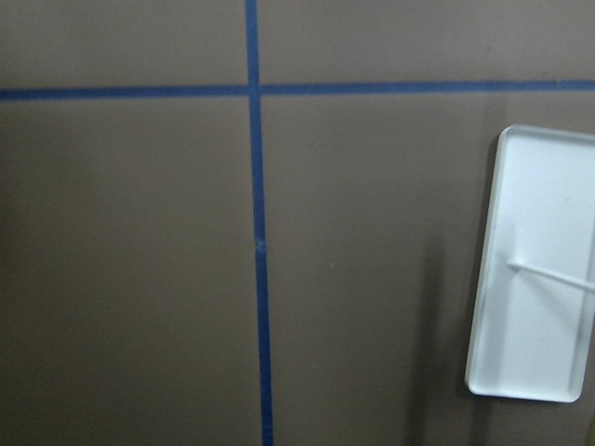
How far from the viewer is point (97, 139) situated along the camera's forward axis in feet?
1.19

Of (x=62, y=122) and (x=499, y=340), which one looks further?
(x=499, y=340)

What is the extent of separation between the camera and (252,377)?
1.257ft

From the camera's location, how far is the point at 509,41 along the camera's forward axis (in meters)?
0.37

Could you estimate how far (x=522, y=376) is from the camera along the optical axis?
39.3 centimetres

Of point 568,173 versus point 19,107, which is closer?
point 19,107

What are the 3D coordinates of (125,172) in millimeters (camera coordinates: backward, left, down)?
(-366, 146, -45)

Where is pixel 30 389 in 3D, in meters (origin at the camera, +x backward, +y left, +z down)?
(-0.374, 0.233, 0.143)

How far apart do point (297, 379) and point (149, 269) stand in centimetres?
16.2

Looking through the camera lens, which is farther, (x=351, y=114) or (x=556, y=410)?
(x=556, y=410)

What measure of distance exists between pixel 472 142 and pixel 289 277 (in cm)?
19.9

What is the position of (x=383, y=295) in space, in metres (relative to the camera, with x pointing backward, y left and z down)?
(-0.384, -0.076, 0.062)

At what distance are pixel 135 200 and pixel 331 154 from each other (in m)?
0.17

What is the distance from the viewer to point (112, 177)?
36.6 cm

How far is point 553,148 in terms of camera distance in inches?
15.03

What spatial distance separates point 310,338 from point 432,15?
0.30 meters

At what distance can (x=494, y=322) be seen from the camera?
38.9cm

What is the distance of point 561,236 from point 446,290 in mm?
114

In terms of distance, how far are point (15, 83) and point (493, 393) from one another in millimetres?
495

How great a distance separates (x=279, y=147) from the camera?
14.62 inches

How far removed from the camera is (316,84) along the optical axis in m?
0.37
